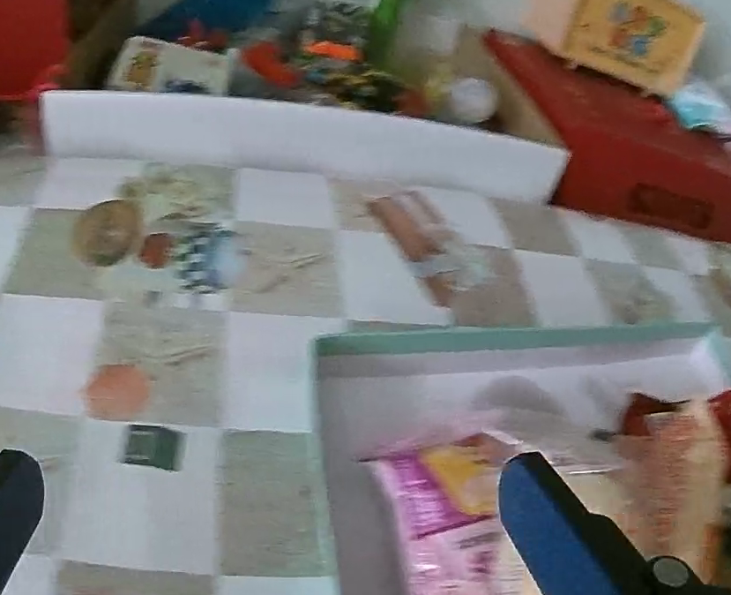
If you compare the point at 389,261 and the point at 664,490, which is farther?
the point at 389,261

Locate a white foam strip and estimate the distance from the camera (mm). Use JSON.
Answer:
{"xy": [297, 137], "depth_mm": 365}

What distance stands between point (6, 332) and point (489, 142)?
1.135 ft

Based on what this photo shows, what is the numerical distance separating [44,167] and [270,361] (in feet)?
0.67

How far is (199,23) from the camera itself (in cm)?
46.1

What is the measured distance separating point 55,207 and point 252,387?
164 mm

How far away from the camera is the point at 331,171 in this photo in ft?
1.26

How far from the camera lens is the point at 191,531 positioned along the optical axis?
0.615 ft

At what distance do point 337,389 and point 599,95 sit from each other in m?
0.48

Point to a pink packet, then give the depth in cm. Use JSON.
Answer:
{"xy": [447, 543], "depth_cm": 17.6}

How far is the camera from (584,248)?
14.90 inches

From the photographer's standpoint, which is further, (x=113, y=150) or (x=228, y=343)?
(x=113, y=150)

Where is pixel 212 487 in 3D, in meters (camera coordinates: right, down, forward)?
(-0.060, 0.077, 0.203)

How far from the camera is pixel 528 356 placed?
0.28 m

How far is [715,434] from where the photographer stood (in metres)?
0.18

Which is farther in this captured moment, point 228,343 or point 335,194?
point 335,194

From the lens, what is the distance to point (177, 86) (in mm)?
417

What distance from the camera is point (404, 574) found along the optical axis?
0.20 metres

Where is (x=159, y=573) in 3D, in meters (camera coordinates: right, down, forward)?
(-0.073, 0.103, 0.172)
